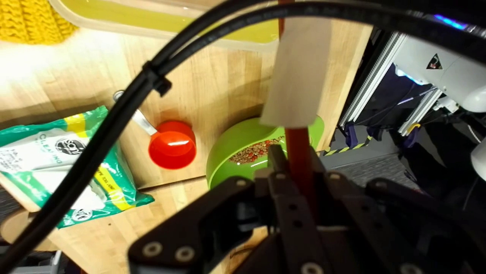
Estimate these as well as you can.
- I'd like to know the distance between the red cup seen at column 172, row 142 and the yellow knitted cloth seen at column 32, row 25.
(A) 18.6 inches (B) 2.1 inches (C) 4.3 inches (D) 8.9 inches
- (D) 8.9 inches
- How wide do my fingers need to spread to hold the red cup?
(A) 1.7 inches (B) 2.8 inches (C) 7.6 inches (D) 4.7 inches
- (B) 2.8 inches
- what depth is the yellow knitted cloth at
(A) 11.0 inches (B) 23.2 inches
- (A) 11.0 inches
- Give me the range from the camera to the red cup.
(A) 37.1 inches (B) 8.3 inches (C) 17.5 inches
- (C) 17.5 inches
